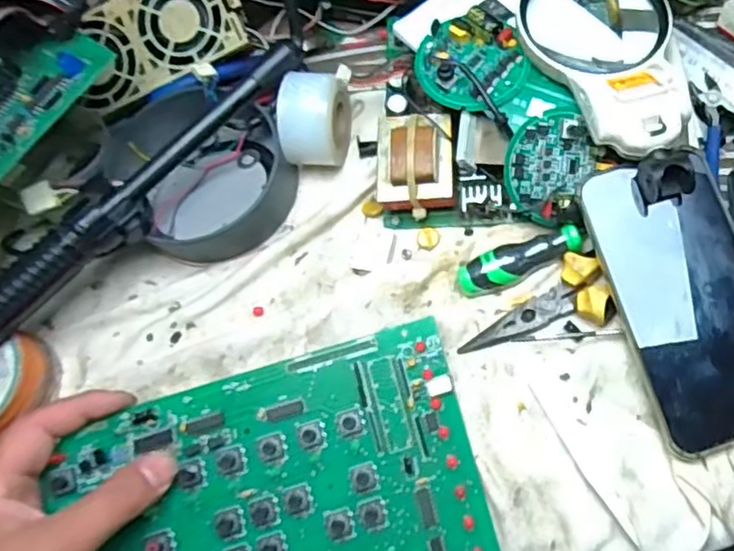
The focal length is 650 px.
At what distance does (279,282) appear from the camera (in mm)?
434

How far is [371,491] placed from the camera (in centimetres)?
36.8

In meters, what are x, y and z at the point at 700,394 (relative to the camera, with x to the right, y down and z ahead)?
(0.178, 0.064, 0.322)

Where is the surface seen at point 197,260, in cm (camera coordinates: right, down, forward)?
(-10.2, -1.2, 45.1)

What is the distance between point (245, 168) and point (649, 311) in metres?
0.276

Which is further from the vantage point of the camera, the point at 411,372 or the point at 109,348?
the point at 109,348

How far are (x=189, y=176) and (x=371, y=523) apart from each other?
25.0 cm

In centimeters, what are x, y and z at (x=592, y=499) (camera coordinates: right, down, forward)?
(12.5, 12.2, 34.6)

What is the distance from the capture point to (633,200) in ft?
1.164

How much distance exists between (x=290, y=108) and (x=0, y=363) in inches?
8.30

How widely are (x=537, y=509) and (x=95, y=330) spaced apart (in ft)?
0.939

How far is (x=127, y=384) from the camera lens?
16.73 inches

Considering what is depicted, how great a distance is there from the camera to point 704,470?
1.062 ft

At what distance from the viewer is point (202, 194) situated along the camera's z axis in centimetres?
44.9

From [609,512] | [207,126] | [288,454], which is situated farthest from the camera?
[207,126]

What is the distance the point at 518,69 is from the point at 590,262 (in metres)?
0.129

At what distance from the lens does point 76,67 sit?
384 mm

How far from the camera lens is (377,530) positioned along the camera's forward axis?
36.6 cm

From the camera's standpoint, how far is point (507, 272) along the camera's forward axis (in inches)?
15.04

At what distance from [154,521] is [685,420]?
283 millimetres

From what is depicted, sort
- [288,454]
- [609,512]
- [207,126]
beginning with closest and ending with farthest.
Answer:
[609,512]
[288,454]
[207,126]

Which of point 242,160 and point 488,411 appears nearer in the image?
point 488,411

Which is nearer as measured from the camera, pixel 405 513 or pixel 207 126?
pixel 405 513
